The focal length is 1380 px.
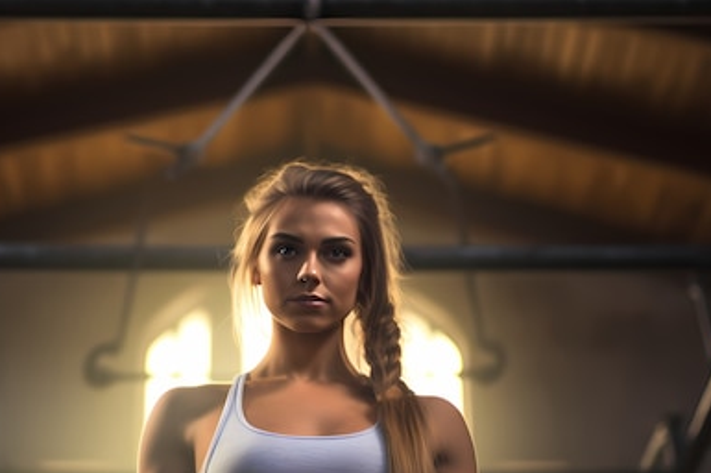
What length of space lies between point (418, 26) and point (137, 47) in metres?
1.59

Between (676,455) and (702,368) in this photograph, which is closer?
(676,455)

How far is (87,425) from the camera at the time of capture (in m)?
8.34

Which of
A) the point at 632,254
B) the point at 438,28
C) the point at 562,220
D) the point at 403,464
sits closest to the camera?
the point at 403,464

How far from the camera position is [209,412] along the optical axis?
4.54 ft

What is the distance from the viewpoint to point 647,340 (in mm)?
8805

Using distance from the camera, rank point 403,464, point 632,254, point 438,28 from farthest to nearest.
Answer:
point 438,28 → point 632,254 → point 403,464

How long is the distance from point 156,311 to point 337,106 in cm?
177

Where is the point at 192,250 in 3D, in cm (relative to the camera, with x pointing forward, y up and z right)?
(548, -6, -65)

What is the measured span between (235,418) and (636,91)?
264 inches

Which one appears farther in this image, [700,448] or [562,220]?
[562,220]

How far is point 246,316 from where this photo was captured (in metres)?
1.49

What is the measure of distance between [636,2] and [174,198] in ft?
18.9

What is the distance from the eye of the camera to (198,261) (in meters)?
5.47

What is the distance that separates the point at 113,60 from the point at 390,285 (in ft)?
21.7

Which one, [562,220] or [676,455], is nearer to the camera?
[676,455]

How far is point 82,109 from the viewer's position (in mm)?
7898

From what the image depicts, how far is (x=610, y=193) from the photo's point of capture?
879 centimetres

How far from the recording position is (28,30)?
722 cm

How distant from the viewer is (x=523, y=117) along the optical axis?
8.04 m

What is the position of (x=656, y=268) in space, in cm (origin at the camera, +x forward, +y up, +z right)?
(558, -13, 121)

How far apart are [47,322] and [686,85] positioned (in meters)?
4.17

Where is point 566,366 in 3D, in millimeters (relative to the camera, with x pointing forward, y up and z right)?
(8702, -821, 1325)
